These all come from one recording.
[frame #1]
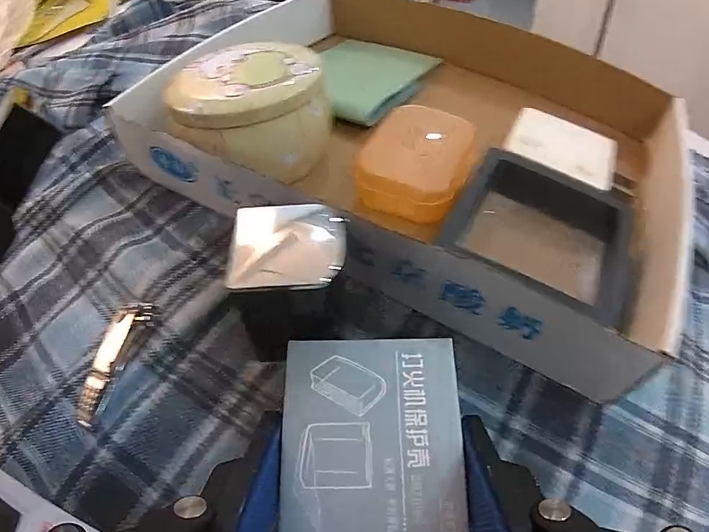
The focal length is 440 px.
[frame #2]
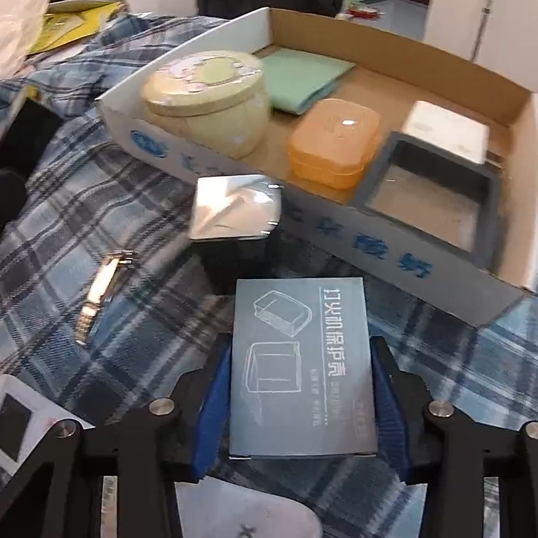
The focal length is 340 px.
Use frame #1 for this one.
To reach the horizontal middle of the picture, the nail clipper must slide right.
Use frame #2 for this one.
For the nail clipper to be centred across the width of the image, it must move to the right.
